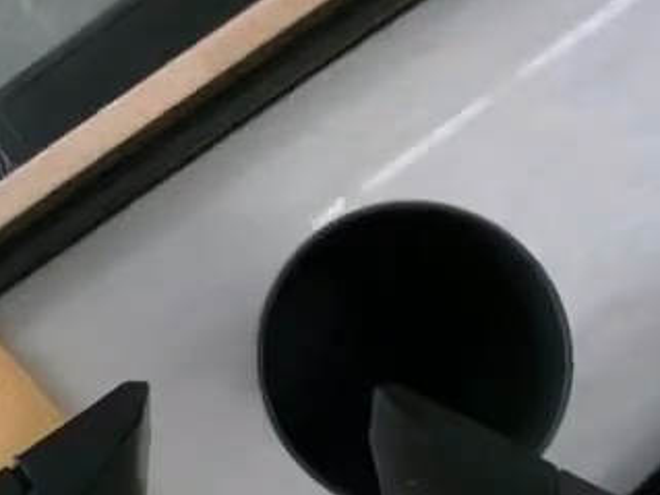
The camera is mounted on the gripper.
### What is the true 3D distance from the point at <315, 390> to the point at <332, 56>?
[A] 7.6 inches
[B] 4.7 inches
[A] 7.6 inches

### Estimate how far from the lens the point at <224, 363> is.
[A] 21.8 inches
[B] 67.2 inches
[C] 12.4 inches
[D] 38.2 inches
[C] 12.4 inches

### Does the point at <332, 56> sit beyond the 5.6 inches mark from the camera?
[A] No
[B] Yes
[B] Yes

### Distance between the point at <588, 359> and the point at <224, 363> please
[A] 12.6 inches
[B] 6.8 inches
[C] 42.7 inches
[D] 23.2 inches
[B] 6.8 inches

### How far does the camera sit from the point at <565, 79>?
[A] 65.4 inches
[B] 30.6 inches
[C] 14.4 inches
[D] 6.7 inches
[C] 14.4 inches

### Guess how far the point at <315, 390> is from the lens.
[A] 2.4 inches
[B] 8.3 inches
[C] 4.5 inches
[B] 8.3 inches

